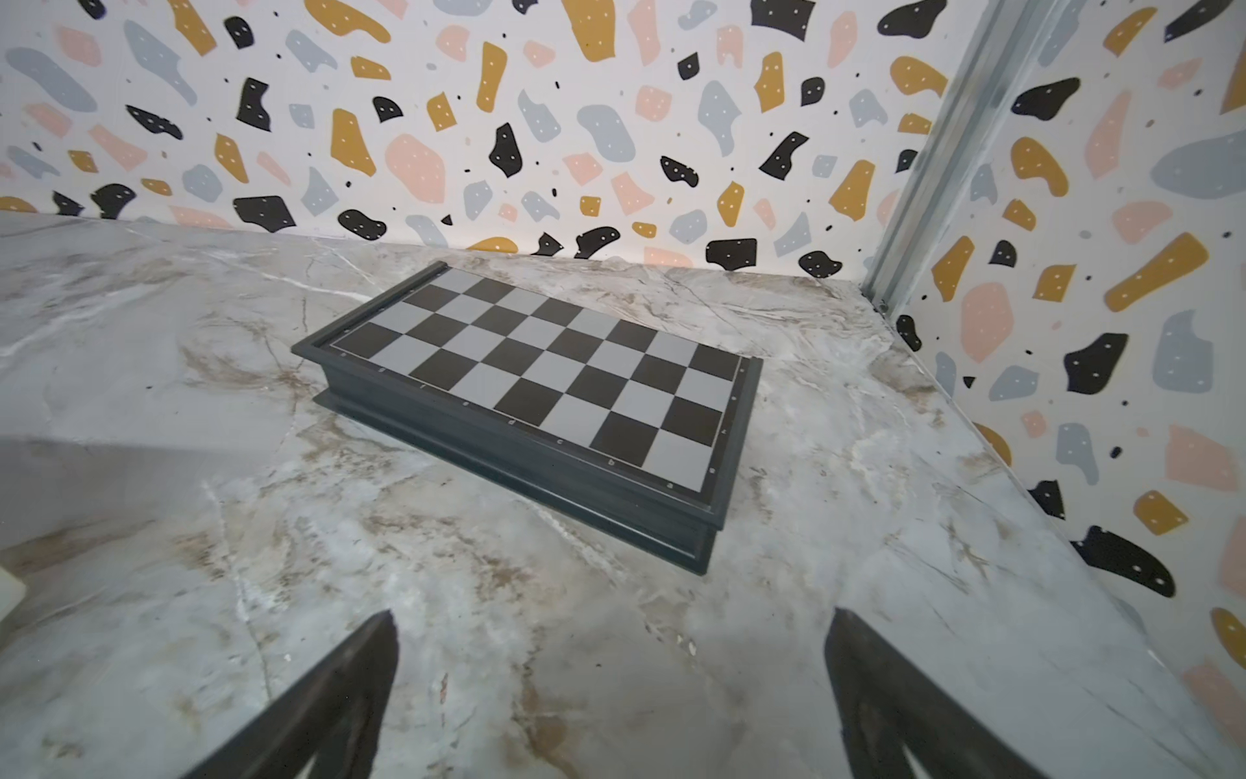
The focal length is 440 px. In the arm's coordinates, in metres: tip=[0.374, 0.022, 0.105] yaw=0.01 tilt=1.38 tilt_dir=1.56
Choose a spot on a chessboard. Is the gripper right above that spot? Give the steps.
Chessboard: pixel (540, 376)
Where the gripper would land: (587, 769)
Gap right in the image ≈ -0.034 m
Gap up in the image ≈ 0.152 m
Image right, in the arm's axes = (cos(yaw), sin(yaw)) = (cos(0.01), sin(0.01)) = (1.000, 0.010)
Image up, in the arm's axes = (-sin(yaw), cos(yaw)) = (-0.010, 1.000)
Move = gap right × image right + gap up × image up = -0.034 × (1.000, 0.010) + 0.152 × (-0.010, 1.000) = (-0.036, 0.152) m
Goal = tip + move = (0.374, 0.022) + (-0.036, 0.152) = (0.338, 0.174) m
Distance to move = √((-0.036)² + 0.152²) = 0.156 m
Lined up (within 0.02 m)? 0.156 ≥ 0.02, so no
